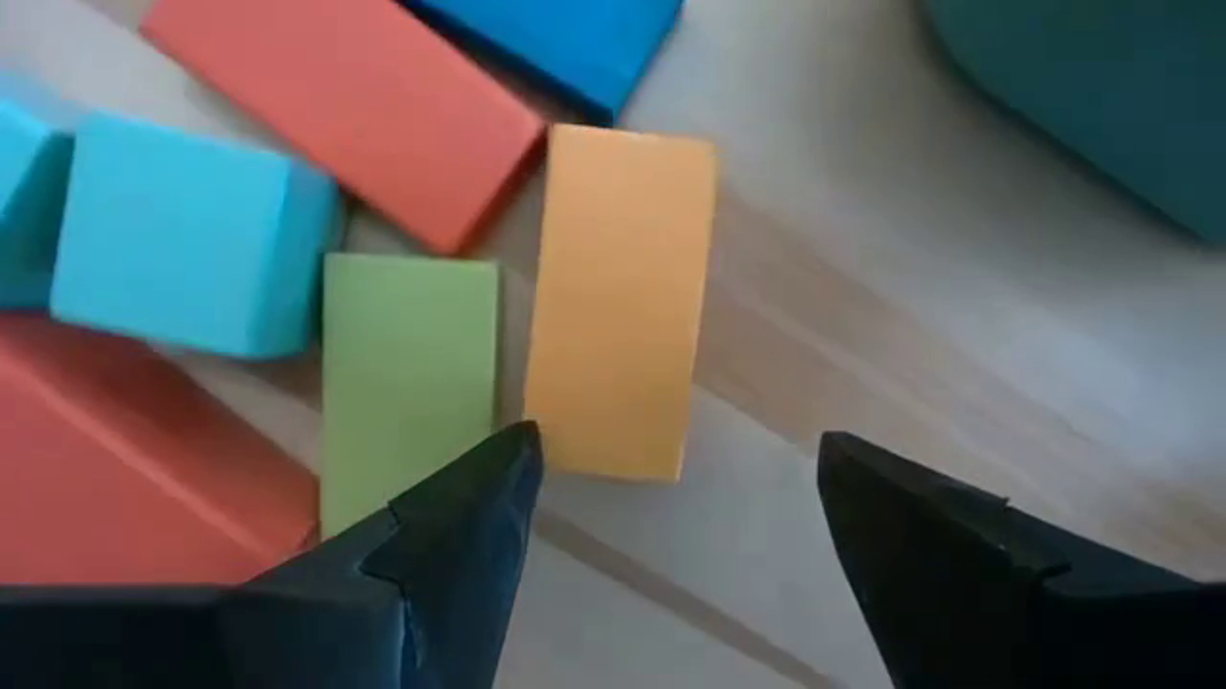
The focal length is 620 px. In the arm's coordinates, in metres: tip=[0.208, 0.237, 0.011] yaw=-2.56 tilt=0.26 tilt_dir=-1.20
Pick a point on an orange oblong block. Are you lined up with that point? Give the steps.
Orange oblong block: pixel (617, 297)
Where the gripper would land: (681, 453)
Error right in the image ≈ -0.011 m
Error up in the image ≈ 0.027 m
Image right, in the arm's axes = (cos(yaw), sin(yaw)) = (cos(-2.56), sin(-2.56)) = (-0.836, -0.549)
Image up, in the arm's axes = (-sin(yaw), cos(yaw)) = (0.549, -0.836)
Move = error right × image right + error up × image up = -0.011 × (-0.836, -0.549) + 0.027 × (0.549, -0.836) = (0.024, -0.017) m
Target = tip + move = (0.208, 0.237) + (0.024, -0.017) = (0.232, 0.220) m
Distance to move = √(0.024² + (-0.017)²) = 0.029 m
Lined up (within 0.02 m)? 0.029 ≥ 0.02, so no
